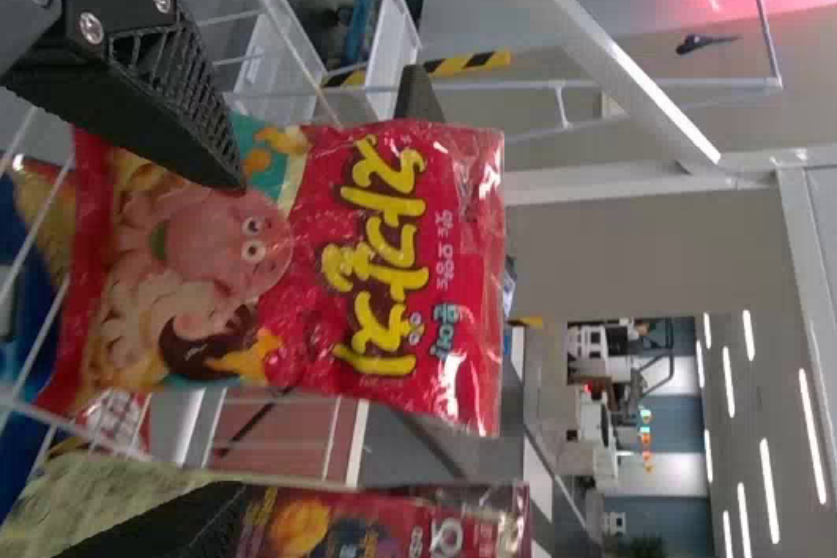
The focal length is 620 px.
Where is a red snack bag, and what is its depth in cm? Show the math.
Pixel: (344, 276)
Opposite edges: (74, 258), (501, 280)
Size in pixels = sqrt((501 - 74)^2 + (280 - 258)^2) = 428 px
Real size: about 21.1 cm
Depth = focal length * real size / size in pixels = 620 * 21.1 / 428 = 30.6 cm
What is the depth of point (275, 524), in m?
0.255
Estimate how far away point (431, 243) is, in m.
0.327
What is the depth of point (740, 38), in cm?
185.5
